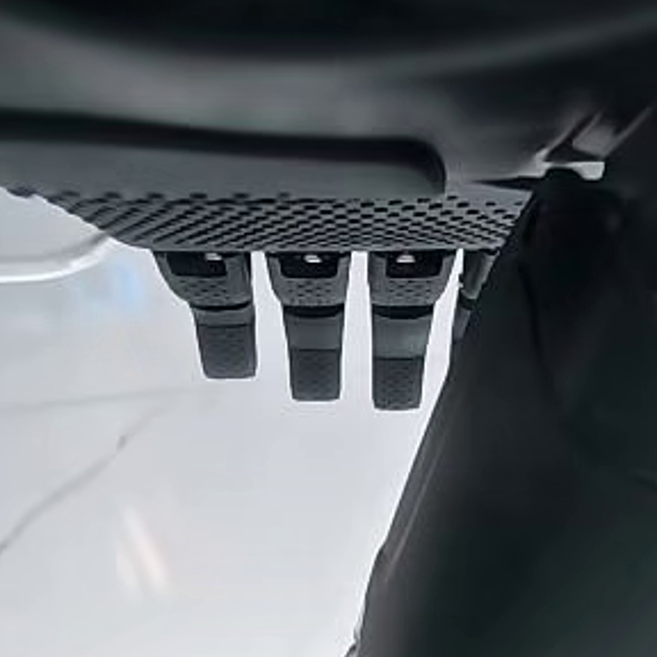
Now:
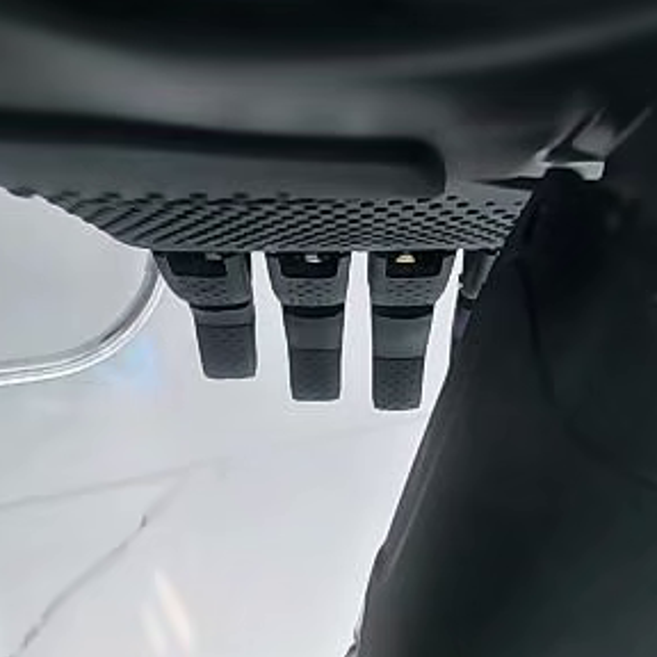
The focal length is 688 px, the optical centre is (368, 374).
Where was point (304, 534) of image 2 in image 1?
[284, 468]
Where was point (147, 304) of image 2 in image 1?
hidden
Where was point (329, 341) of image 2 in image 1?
on the gripper
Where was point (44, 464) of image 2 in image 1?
[22, 373]
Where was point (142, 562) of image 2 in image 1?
[118, 482]
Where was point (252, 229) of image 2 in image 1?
on the gripper
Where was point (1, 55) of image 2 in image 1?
on the gripper
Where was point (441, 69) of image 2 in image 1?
on the gripper
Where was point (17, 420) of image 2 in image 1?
out of view
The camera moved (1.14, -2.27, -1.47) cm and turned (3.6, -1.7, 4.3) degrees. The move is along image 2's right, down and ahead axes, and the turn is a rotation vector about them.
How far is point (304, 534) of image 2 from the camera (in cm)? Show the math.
Same point in image 1: (284, 468)
Lens distortion: small
Corrected for the turn = (284, 468) rotated by (-3.6, 1.7, -4.3) degrees = (313, 517)
Shift in y = 517 − 534 = -17 px
Pixels from centre = 517 − 374 = 143 px
Depth = (focal length × move down − pixels from centre × move ahead) / shift = (688 × (-2.27) − 143 × (-1.47)) / (-17) = (-1561.76 − (-210.21)) / (-17) = -1351.55 / (-17) = 79.5 cm
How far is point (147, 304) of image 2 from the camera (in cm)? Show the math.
Same point in image 1: hidden, so can't triangulate
Depth ≈ 57.6 cm
